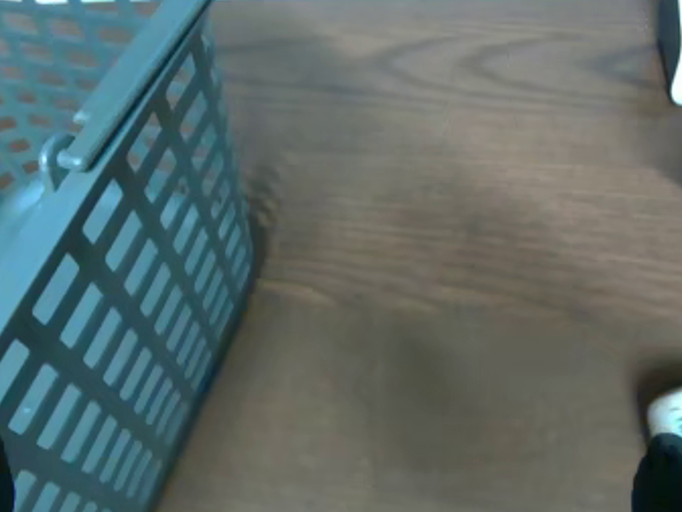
The vector from the surface at (411, 330) to the surface at (157, 283) has a length of 212 millimeters.
The camera is separated from the surface at (411, 330) by 473 millimeters.
distance from the surface at (82, 330) to the surface at (382, 37) is roughly 460 millimeters
